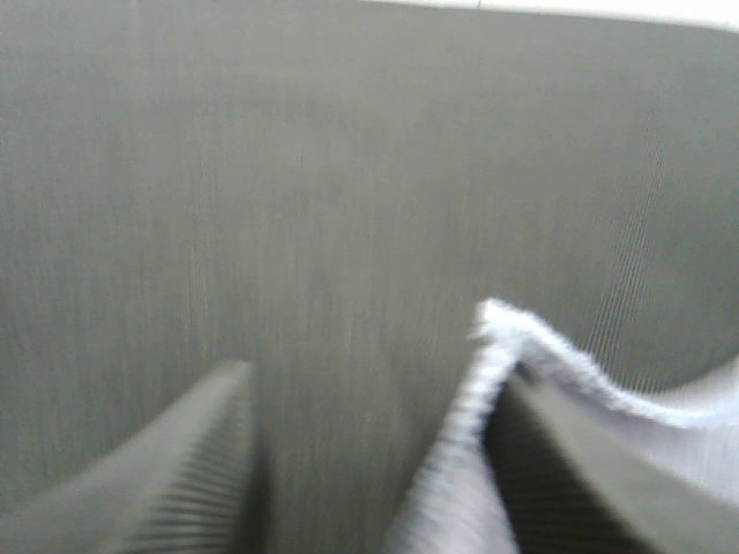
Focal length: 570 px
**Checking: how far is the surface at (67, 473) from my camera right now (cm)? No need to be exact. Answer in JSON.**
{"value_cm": 17}

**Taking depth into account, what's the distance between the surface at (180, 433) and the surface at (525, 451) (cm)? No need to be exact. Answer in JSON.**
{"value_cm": 6}

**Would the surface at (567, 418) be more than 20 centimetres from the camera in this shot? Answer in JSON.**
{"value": false}

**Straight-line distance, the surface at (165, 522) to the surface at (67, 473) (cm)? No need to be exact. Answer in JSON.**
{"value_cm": 12}

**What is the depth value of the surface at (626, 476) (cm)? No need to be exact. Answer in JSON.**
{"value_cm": 8}

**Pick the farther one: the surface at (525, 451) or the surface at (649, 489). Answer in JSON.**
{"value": "surface at (525, 451)"}

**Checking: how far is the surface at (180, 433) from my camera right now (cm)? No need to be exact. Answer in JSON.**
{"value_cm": 9}

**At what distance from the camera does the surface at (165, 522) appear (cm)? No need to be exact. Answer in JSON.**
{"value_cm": 8}

